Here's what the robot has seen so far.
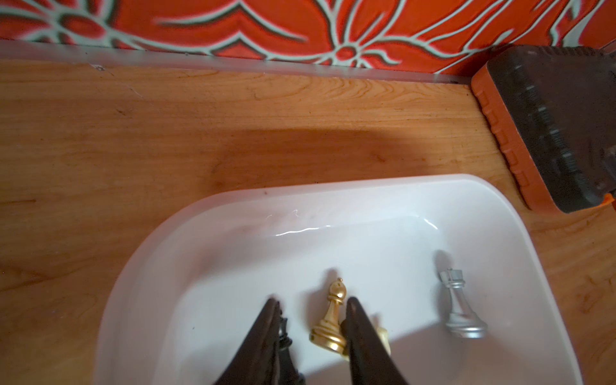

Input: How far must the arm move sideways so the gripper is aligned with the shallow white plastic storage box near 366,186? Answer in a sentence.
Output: The side-to-side move that centers the gripper on the shallow white plastic storage box near 366,186 is 3.1 cm to the right.
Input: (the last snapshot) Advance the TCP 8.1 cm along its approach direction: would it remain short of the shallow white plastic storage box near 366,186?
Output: no
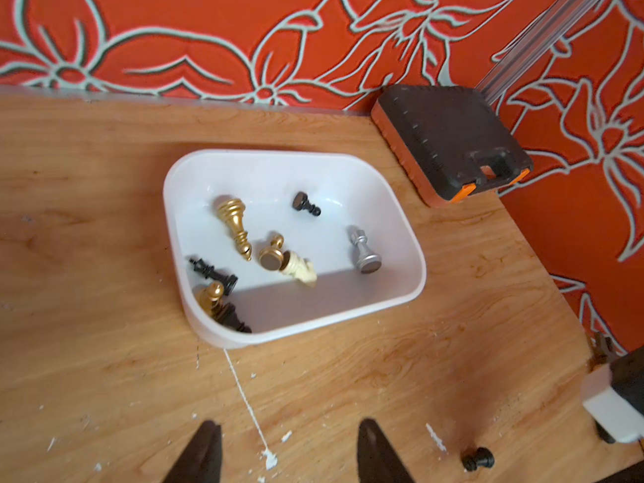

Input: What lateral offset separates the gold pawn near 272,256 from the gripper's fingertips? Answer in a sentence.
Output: Laterally, the gold pawn near 272,256 lies away from the gripper tips by 1.4 cm to the left.
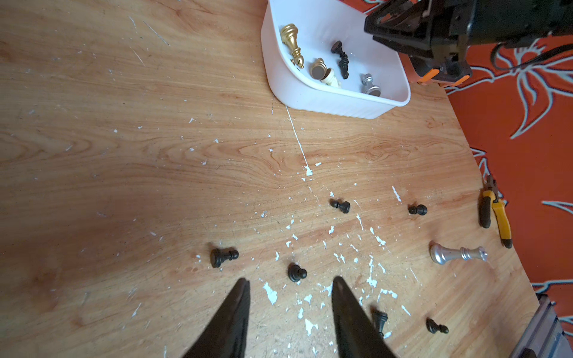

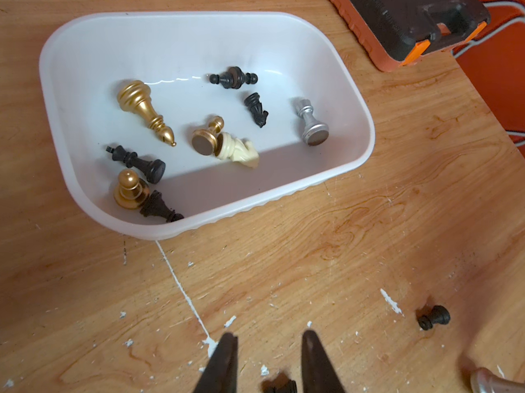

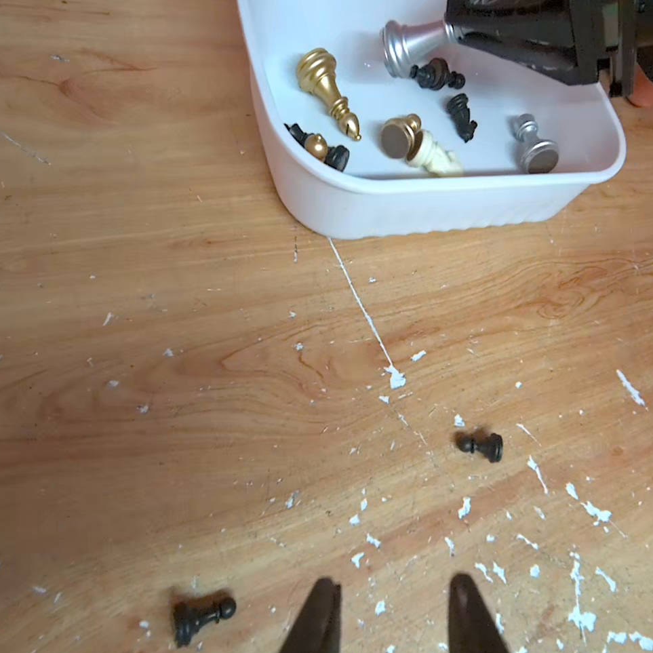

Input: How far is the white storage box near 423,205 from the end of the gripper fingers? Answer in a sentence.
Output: The distance separating the white storage box near 423,205 from the fingertips is 20.1 cm.
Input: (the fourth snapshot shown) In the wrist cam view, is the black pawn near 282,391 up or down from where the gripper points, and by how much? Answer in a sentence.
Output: The gripper's vertical error to the black pawn near 282,391, expressed in its own frame, is 13.0 cm down.
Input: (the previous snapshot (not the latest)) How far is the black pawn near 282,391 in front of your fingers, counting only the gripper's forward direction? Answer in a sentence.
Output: Depth-wise, along the approach, the black pawn near 282,391 lies in front of the fingers by 5.7 cm.
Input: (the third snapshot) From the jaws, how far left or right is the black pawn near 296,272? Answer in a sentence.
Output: The left/right gap between the gripper fingers and the black pawn near 296,272 measures 0.7 cm to the right.
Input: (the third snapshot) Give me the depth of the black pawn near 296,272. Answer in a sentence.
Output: In camera coordinates, the black pawn near 296,272 has a depth of 20.7 cm.
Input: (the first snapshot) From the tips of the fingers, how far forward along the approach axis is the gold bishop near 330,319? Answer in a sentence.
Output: Looking down the gripper's axis, the fingertips are behind the gold bishop near 330,319 by 2.8 cm.
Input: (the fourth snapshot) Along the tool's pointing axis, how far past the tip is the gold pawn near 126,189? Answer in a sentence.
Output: Along the tool axis, the gold pawn near 126,189 sits beyond the tool tip by 12.3 cm.
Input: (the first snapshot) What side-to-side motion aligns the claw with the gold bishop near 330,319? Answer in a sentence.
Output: The left-right offset of the gold bishop near 330,319 with respect to the end effector is 1.3 cm to the right.
